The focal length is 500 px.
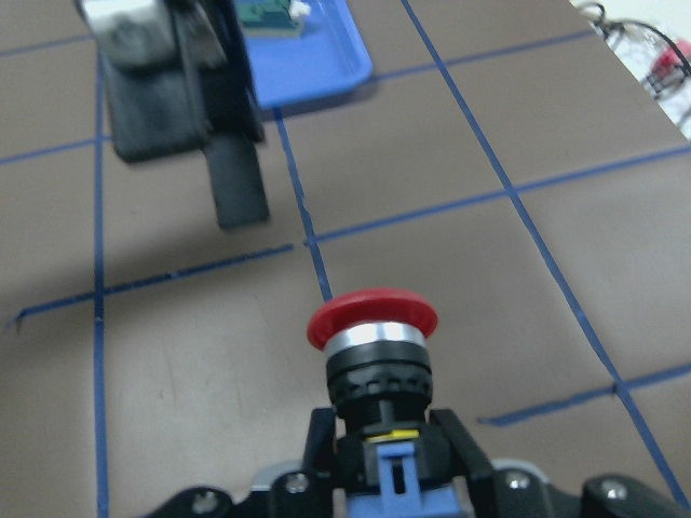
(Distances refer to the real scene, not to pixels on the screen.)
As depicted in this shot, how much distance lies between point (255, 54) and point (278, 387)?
1.651 ft

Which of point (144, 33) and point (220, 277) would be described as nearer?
point (144, 33)

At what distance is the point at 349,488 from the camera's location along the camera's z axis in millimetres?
122

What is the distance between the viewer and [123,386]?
491mm

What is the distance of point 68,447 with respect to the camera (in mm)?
464

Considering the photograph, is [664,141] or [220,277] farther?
[664,141]

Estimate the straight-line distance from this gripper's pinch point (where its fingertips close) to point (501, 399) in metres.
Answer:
0.340

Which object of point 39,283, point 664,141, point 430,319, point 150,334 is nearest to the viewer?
point 430,319

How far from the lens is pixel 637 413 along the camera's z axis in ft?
1.486

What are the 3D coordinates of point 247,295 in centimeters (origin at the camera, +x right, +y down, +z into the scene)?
(-10.7, 3.9, 53.6)

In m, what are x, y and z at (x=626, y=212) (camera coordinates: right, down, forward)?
(0.314, -0.053, 0.564)

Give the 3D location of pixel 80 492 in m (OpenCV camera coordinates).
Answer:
(-0.237, 0.207, 0.443)

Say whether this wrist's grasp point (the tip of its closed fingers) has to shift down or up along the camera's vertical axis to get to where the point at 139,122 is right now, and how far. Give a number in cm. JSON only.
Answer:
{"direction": "up", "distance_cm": 9.3}

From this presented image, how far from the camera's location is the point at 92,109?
2.287 ft

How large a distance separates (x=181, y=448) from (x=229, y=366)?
0.277 feet

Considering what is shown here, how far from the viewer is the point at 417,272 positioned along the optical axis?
1.768 feet

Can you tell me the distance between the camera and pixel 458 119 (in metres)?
0.651

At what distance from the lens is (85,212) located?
605 millimetres

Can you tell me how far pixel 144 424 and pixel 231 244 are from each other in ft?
0.680

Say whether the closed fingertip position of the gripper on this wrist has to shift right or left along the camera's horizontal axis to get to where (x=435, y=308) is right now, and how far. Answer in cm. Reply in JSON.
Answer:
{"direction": "right", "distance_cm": 7.9}

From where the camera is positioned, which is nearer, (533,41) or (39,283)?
(39,283)

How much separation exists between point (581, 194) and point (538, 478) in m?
0.532

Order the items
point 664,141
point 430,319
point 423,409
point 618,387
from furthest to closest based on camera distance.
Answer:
1. point 664,141
2. point 618,387
3. point 430,319
4. point 423,409

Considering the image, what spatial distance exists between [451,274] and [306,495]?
0.444 meters

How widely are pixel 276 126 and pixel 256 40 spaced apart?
188mm

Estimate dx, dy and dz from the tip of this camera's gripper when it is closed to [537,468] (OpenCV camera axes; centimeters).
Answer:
(15.2, 12.4, 27.4)

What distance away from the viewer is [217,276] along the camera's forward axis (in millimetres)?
549
